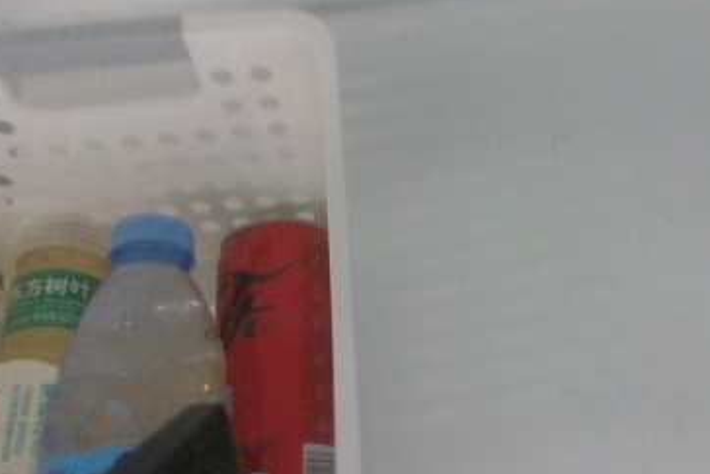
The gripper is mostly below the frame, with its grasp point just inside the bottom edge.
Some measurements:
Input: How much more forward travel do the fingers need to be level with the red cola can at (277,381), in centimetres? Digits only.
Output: 19.4
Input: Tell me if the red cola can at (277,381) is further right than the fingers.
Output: nope
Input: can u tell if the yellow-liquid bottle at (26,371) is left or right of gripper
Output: left
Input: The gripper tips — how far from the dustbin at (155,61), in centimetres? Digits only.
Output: 27.4
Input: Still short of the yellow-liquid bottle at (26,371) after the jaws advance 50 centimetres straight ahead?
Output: nope
